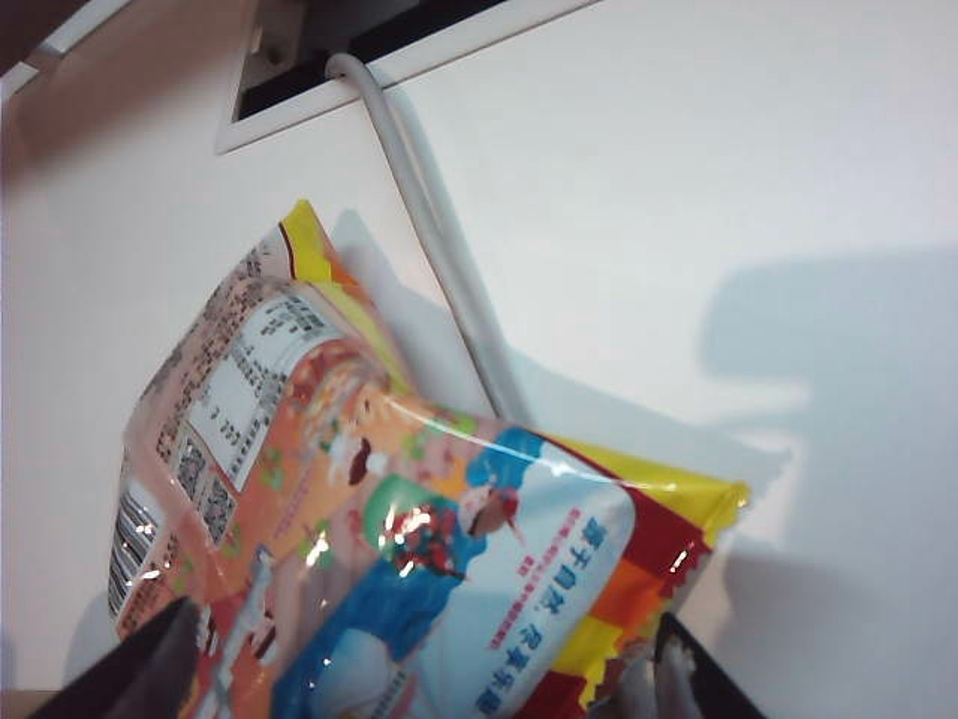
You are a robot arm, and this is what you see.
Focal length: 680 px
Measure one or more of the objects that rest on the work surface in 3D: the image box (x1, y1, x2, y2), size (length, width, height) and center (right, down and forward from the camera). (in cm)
- white cable: [325, 54, 528, 424], [16.9, 2.0, 1.9], [-2.1, -5.4, 21.8] cm

